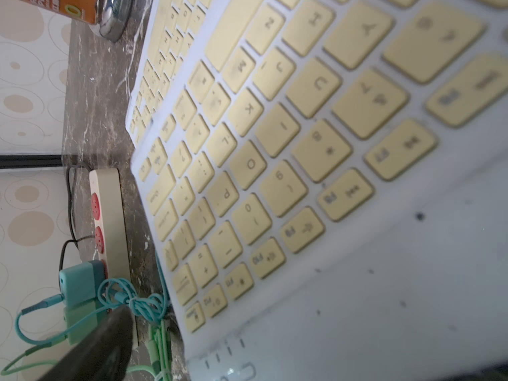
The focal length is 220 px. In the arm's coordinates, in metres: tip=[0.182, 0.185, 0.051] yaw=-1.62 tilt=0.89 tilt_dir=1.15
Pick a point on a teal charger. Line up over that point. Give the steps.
Teal charger: at (80, 280)
Where the gripper would land: (264, 290)
Error right in the picture ≈ -0.253 m
Error up in the picture ≈ -0.097 m (measured in the arm's xy plane; from this camera angle, the point appears above the landing spot)
Picture right, in the arm's axes = (cos(yaw), sin(yaw)) = (cos(-1.62), sin(-1.62)) = (-0.049, -0.999)
Picture up, in the arm's axes = (-sin(yaw), cos(yaw)) = (0.999, -0.049)
Move = error right · picture right + error up · picture up = -0.253 · (-0.049, -0.999) + (-0.097) · (0.999, -0.049) = (-0.085, 0.258) m
Target = tip + move = (0.182, 0.185) + (-0.085, 0.258) = (0.097, 0.443) m
Length of the move = √((-0.085)² + 0.258²) = 0.272 m
Already lined up (within 0.02 m)? 0.272 ≥ 0.02, so no
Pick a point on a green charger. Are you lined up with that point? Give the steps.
Green charger: at (78, 326)
Where the gripper would land: (264, 290)
Error right in the picture ≈ -0.241 m
Error up in the picture ≈ -0.145 m
Picture right, in the arm's axes = (cos(yaw), sin(yaw)) = (cos(-1.62), sin(-1.62)) = (-0.049, -0.999)
Picture up, in the arm's axes = (-sin(yaw), cos(yaw)) = (0.999, -0.049)
Move = error right · picture right + error up · picture up = -0.241 · (-0.049, -0.999) + (-0.145) · (0.999, -0.049) = (-0.133, 0.248) m
Target = tip + move = (0.182, 0.185) + (-0.133, 0.248) = (0.049, 0.433) m
Length of the move = √((-0.133)² + 0.248²) = 0.281 m
Lined up (within 0.02 m)? 0.281 ≥ 0.02, so no
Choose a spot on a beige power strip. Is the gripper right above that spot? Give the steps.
Beige power strip: at (110, 211)
Where the gripper would land: (264, 290)
Error right in the picture ≈ -0.270 m
Error up in the picture ≈ -0.024 m (measured in the arm's xy plane; from this camera angle, the point appears above the landing spot)
Picture right, in the arm's axes = (cos(yaw), sin(yaw)) = (cos(-1.62), sin(-1.62)) = (-0.049, -0.999)
Picture up, in the arm's axes = (-sin(yaw), cos(yaw)) = (0.999, -0.049)
Move = error right · picture right + error up · picture up = -0.270 · (-0.049, -0.999) + (-0.024) · (0.999, -0.049) = (-0.011, 0.271) m
Target = tip + move = (0.182, 0.185) + (-0.011, 0.271) = (0.171, 0.456) m
Length of the move = √((-0.011)² + 0.271²) = 0.271 m
Lined up (within 0.02 m)? 0.271 ≥ 0.02, so no
